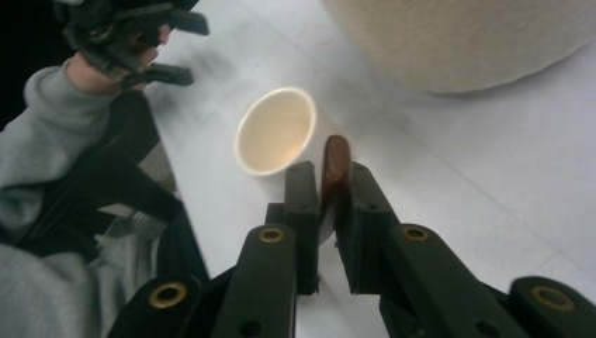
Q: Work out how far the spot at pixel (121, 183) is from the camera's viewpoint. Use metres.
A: 0.51 metres
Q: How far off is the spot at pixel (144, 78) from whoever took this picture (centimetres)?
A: 31 centimetres
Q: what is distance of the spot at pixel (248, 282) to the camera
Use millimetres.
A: 57 millimetres
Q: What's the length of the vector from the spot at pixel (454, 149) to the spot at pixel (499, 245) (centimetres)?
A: 6 centimetres
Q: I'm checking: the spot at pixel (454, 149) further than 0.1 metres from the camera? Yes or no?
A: yes
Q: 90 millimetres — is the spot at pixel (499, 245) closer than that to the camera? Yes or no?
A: no
